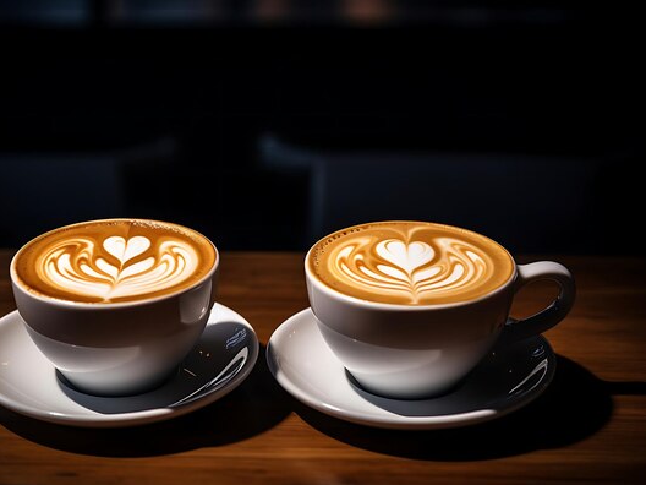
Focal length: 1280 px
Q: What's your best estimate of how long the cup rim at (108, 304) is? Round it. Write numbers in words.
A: ten centimetres
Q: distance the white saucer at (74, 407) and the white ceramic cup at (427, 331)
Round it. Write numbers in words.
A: eighteen centimetres
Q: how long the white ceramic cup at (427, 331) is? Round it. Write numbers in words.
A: twelve centimetres
